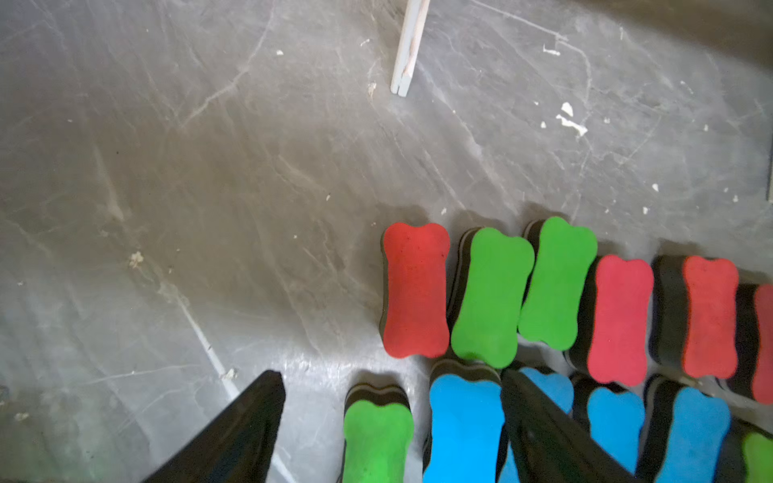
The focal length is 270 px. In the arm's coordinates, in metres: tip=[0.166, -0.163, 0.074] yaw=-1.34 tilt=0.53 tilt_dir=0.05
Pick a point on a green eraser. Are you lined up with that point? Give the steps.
Green eraser: pixel (495, 265)
Spot straight below the gripper: (376, 331)
Offset right in the image ≈ 0.069 m
Offset up in the image ≈ 0.036 m
Image right, in the arm's axes = (cos(yaw), sin(yaw)) = (cos(-1.34), sin(-1.34)) = (0.229, -0.973)
Image up, in the arm's axes = (-sin(yaw), cos(yaw)) = (0.973, 0.229)
Move = offset right * image right + offset up * image up = 0.069 * (0.229, -0.973) + 0.036 * (0.973, 0.229) = (0.051, -0.059) m
Goal = tip + move = (0.166, -0.163) + (0.051, -0.059) = (0.217, -0.222) m
Length of the move = sqrt(0.051^2 + (-0.059)^2) = 0.078 m
Lined up (within 0.02 m)? 0.078 >= 0.02, so no
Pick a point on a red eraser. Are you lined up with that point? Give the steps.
Red eraser: pixel (414, 326)
Spot straight below the gripper: (376, 331)
Offset right in the image ≈ 0.022 m
Offset up in the image ≈ 0.004 m
Image right, in the arm's axes = (cos(yaw), sin(yaw)) = (cos(-1.34), sin(-1.34)) = (0.229, -0.973)
Image up, in the arm's axes = (-sin(yaw), cos(yaw)) = (0.973, 0.229)
Move = offset right * image right + offset up * image up = 0.022 * (0.229, -0.973) + 0.004 * (0.973, 0.229) = (0.009, -0.020) m
Goal = tip + move = (0.166, -0.163) + (0.009, -0.020) = (0.175, -0.183) m
Length of the move = sqrt(0.009^2 + (-0.020)^2) = 0.022 m
Lined up (within 0.02 m)? 0.022 >= 0.02, so no
